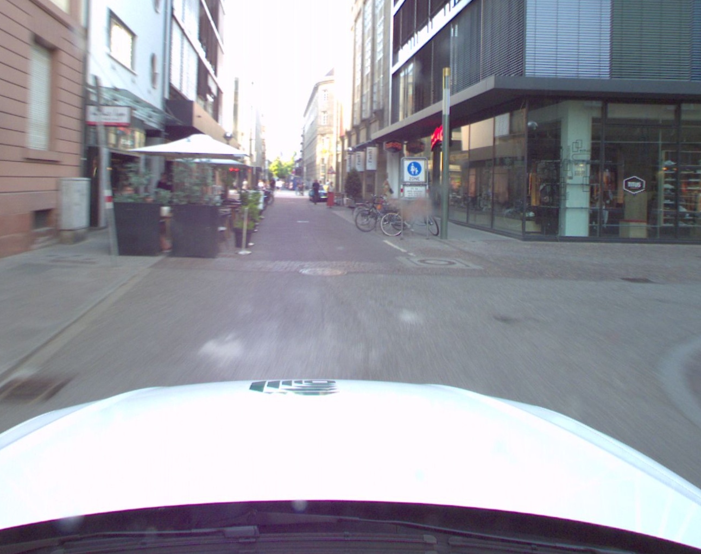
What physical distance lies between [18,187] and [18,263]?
1622mm

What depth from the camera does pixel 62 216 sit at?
1055cm

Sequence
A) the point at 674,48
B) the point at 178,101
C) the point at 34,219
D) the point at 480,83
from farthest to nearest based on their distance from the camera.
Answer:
the point at 178,101
the point at 480,83
the point at 674,48
the point at 34,219

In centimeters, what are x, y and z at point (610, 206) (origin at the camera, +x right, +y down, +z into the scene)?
(691, -202, 1517)

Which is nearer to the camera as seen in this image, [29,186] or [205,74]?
[29,186]

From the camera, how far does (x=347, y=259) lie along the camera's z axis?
10.6m

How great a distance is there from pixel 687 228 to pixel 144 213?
16.2 meters

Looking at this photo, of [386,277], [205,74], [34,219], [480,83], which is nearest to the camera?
[386,277]

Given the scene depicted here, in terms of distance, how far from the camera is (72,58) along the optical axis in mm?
10514

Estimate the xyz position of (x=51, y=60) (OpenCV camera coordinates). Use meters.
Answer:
(-6.34, -4.46, 9.85)

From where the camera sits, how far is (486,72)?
16061 mm

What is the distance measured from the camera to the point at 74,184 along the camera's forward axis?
34.4 ft

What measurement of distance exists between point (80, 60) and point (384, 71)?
2392 centimetres

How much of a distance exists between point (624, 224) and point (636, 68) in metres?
4.14

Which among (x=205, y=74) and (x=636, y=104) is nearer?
(x=636, y=104)

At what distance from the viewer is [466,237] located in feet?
50.4

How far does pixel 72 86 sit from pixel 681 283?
12601 mm

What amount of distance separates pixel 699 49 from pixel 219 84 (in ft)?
94.7

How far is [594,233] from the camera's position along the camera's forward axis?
1481cm

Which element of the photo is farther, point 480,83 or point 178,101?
point 178,101

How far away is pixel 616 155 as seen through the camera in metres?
24.8

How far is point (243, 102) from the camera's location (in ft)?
240

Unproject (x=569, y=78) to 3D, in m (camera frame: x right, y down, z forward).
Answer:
(5.45, -4.99, 13.40)
